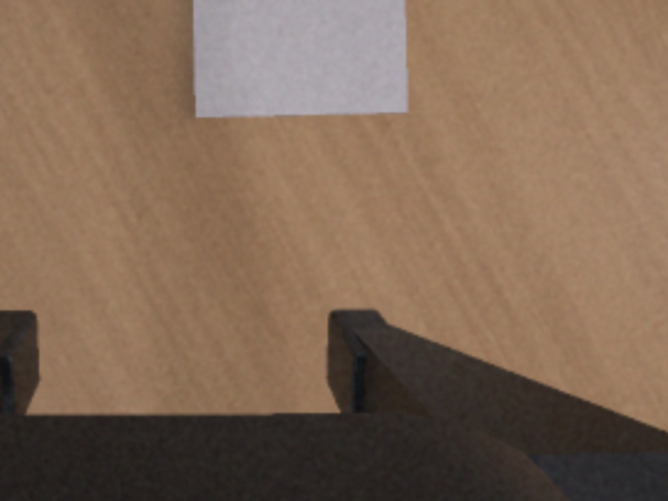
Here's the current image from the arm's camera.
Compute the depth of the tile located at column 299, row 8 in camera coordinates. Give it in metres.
0.295
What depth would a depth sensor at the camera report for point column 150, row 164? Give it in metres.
0.290
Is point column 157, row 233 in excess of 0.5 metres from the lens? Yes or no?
No.
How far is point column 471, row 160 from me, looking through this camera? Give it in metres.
0.328
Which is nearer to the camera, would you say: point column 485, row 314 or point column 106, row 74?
point column 106, row 74
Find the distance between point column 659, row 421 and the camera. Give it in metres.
0.367
